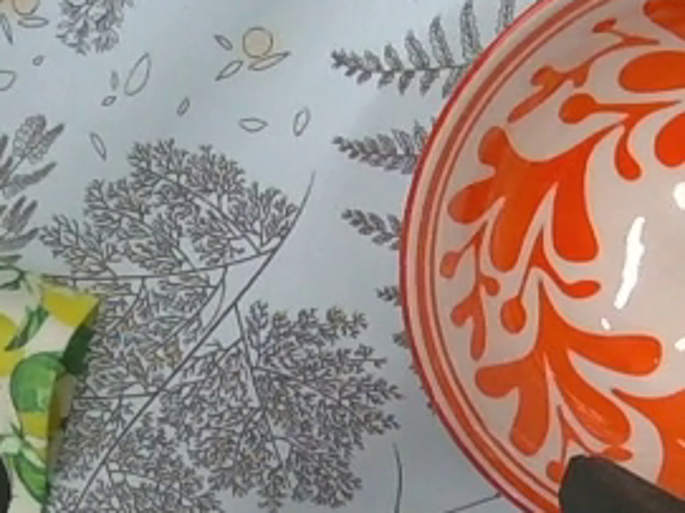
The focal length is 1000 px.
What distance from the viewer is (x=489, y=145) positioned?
0.195 metres

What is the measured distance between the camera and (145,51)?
0.250m

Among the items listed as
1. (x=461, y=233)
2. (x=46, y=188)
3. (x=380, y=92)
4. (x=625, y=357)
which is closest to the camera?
(x=461, y=233)

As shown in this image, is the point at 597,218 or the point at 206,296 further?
the point at 206,296

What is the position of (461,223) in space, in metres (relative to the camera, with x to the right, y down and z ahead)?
(0.023, -0.006, 0.197)

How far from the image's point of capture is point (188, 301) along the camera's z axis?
25.9 centimetres

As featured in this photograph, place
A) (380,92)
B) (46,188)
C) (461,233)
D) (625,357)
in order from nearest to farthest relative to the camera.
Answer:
(461,233) < (625,357) < (380,92) < (46,188)

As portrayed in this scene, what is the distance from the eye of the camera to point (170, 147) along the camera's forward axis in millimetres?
253

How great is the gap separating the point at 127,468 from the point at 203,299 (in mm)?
55

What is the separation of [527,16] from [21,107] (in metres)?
0.144

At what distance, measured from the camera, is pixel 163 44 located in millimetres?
249

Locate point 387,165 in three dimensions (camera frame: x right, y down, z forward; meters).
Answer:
(0.011, -0.021, 0.243)

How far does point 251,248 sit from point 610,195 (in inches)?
3.49

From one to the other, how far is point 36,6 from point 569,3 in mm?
143

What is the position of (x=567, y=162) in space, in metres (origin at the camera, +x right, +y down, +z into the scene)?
(0.047, -0.019, 0.214)

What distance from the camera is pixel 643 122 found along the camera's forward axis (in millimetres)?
212

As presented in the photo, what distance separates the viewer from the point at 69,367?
26.7 cm

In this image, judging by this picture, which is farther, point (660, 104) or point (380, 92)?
point (380, 92)

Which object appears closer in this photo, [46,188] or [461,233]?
[461,233]

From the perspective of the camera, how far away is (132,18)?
25.0 centimetres

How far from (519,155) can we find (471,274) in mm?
26

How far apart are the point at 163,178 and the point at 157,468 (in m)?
0.080

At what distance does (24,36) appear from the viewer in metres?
0.256
